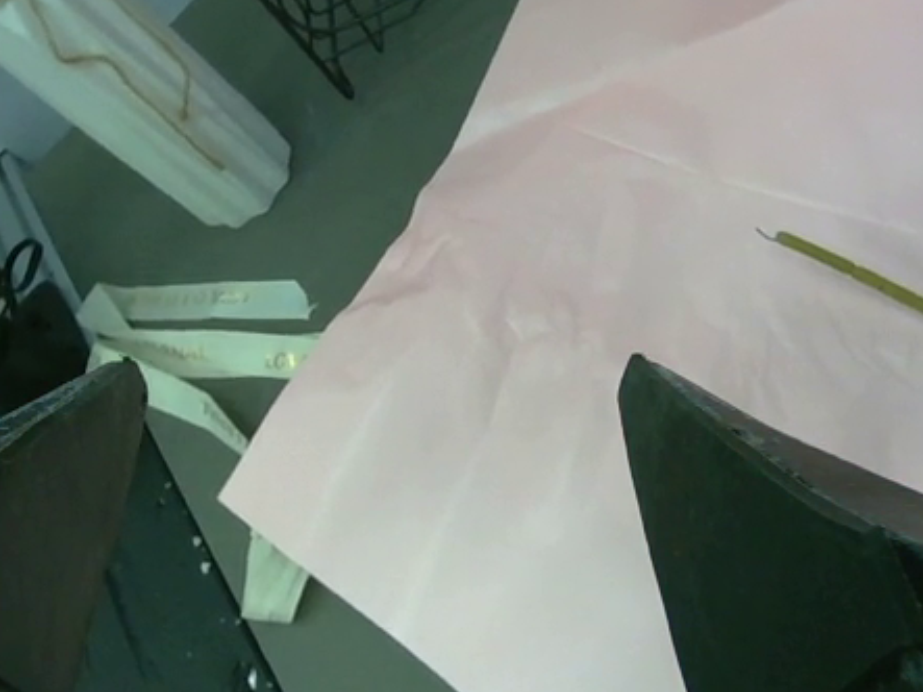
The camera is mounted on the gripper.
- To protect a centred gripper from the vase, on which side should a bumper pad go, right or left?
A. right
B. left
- B
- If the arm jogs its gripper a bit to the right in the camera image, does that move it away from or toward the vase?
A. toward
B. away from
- B
